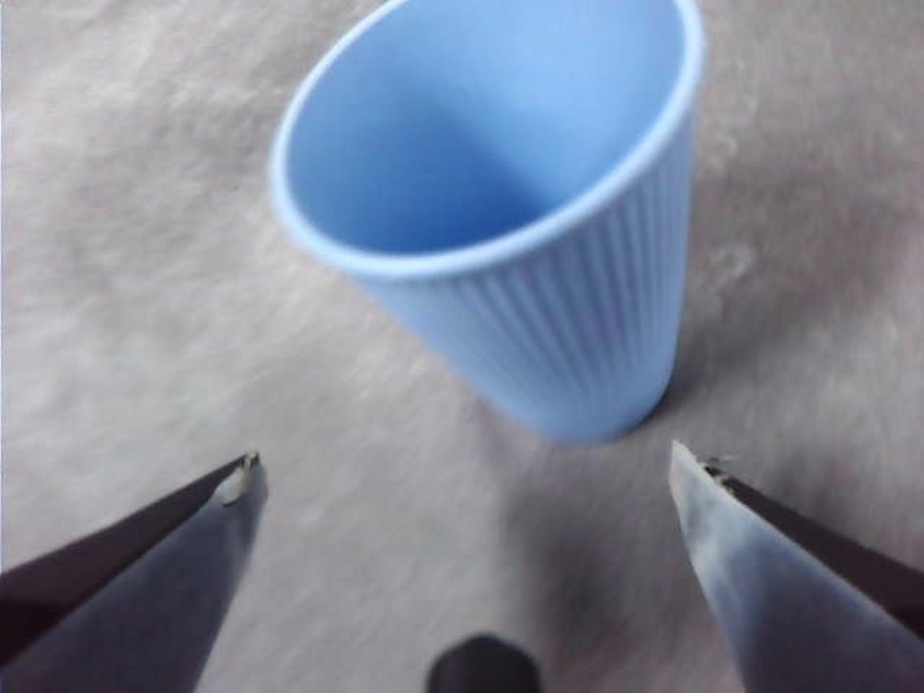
Question: My camera shows the blue ribbed cup; should I move up or down in this frame to point straight at it?
Answer: up

Question: If the hand keeps moving straight where it points, how far until the fingertips are level with the blue ribbed cup? [centimeters] No need to be exact.
Answer: around 6 cm

